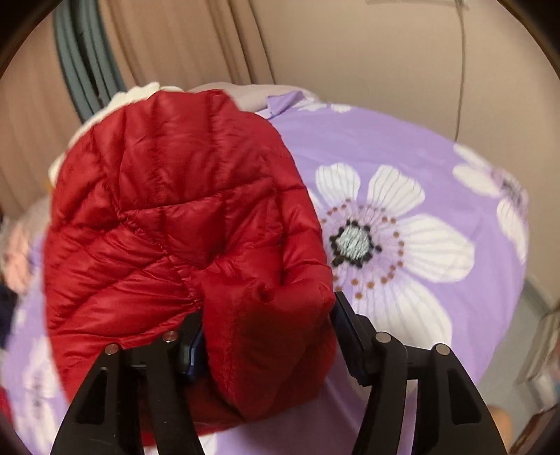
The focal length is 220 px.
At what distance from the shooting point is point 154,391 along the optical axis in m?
0.047

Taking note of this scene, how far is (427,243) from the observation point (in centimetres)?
18.0

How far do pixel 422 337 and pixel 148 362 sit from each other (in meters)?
0.168

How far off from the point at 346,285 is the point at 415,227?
0.343ft

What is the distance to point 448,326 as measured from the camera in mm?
122

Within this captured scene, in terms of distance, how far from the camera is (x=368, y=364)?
6.4 cm

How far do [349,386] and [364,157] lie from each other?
282mm

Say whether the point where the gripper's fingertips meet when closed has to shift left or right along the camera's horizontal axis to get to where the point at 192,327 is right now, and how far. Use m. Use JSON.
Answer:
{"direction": "left", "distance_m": 0.038}

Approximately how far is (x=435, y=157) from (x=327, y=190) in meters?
0.195

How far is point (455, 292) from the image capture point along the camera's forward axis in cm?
13.9

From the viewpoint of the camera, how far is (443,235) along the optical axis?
0.179 meters

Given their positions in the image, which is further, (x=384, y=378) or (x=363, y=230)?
(x=363, y=230)

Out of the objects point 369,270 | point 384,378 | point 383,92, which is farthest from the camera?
point 383,92

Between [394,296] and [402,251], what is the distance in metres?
0.052

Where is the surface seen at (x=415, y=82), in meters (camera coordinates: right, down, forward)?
(0.537, -0.624, 0.559)

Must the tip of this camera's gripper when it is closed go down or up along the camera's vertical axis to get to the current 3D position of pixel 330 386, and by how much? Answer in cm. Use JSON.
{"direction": "down", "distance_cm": 6.3}

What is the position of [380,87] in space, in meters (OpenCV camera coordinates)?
(0.450, -0.688, 0.722)

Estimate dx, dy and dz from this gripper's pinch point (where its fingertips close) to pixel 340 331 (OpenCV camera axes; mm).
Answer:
(26, 5, -39)

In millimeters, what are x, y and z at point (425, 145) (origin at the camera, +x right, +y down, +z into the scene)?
(242, -158, 277)

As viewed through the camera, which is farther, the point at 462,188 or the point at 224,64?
the point at 224,64

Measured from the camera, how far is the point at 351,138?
0.322m

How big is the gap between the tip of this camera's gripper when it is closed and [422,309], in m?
0.115

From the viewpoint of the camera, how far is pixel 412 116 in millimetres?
691

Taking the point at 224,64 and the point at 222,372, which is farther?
the point at 224,64

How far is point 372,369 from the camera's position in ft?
0.204

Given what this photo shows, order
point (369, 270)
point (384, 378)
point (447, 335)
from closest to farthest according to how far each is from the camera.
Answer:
point (384, 378), point (447, 335), point (369, 270)

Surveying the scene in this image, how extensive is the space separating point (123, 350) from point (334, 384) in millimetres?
128
